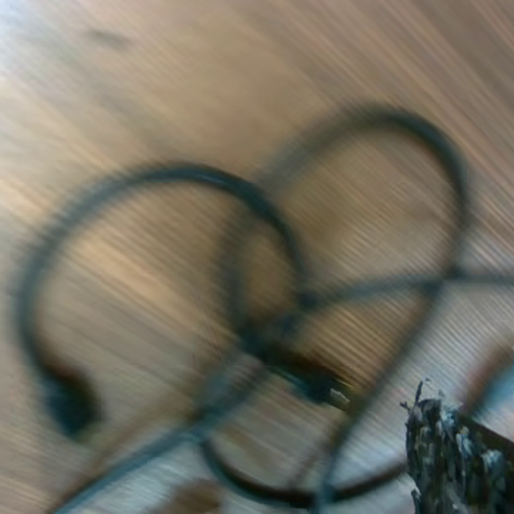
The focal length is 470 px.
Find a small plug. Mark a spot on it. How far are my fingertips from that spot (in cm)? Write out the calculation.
Where the fingertips would meet: at (189, 422), depth ≈ 9.5 cm
Small plug: at (73, 407), depth ≈ 17.6 cm
Ahead = object depth - fingertip depth = 17.6 - 9.5 = 8.1 cm
Right of the fingertips ≈ -4.5 cm
Down from the fingertips ≈ 2.3 cm
Distance = √(ahead² + right² + down²) = √(8.1² + (-4.5)² + 2.3²) = 9.5 cm
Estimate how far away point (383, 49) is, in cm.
15.9
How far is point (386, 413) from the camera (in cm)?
20.8
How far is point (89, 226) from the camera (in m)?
0.157
